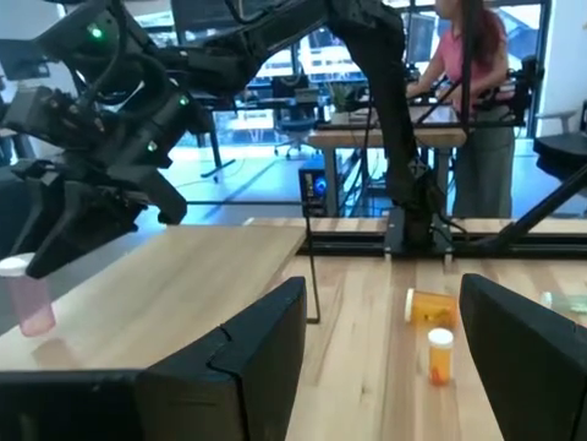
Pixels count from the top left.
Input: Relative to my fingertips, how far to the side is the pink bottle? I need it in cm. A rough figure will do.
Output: left: 26
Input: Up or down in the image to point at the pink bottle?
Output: down
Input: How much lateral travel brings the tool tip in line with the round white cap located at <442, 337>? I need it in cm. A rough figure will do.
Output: right: 9
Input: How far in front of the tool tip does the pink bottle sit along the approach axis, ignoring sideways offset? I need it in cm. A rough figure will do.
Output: 17
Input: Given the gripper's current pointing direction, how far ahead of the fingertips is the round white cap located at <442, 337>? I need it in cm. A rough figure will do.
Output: 27
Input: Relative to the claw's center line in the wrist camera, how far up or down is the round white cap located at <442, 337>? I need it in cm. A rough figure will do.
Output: down: 21
